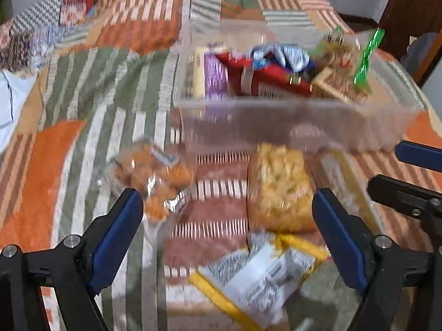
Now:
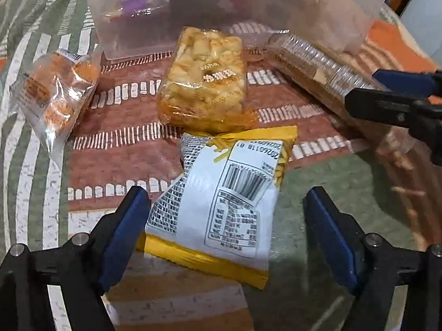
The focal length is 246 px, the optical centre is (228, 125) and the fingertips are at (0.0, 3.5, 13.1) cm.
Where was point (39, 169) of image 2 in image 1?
[134, 247]
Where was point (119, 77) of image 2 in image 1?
[201, 174]
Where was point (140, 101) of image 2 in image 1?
[221, 200]
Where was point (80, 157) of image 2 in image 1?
[174, 243]
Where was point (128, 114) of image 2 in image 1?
[212, 210]
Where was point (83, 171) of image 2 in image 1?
[177, 254]
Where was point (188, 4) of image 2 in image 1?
[262, 114]
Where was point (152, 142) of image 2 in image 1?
[233, 237]
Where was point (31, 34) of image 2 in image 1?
[107, 107]
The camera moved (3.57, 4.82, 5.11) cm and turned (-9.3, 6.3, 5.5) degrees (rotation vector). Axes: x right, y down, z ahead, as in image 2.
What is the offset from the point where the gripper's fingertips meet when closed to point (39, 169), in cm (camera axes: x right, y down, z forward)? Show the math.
Match in image 1: (134, 247)
Lens distortion: too large to triangulate
Estimated depth ≈ 12.0 cm
Right of the camera ≈ -12.1 cm
Down from the camera ≈ 2.8 cm
Offset = (right, down, depth) - fingertips = (-12.1, 2.8, 12.0) - (0.0, 3.5, 13.1) = (-12.1, -0.7, -1.1) cm
Between the fingers? no
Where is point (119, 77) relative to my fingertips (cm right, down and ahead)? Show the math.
Match in image 1: (201, 174)
Lens distortion: too large to triangulate
Estimated depth ≈ 17.2 cm
Right of the camera ≈ -8.3 cm
Down from the camera ≈ -3.6 cm
Offset = (right, down, depth) - fingertips = (-8.3, -3.6, 17.2) - (0.0, 3.5, 13.1) = (-8.3, -7.1, 4.1) cm
Between the fingers? no
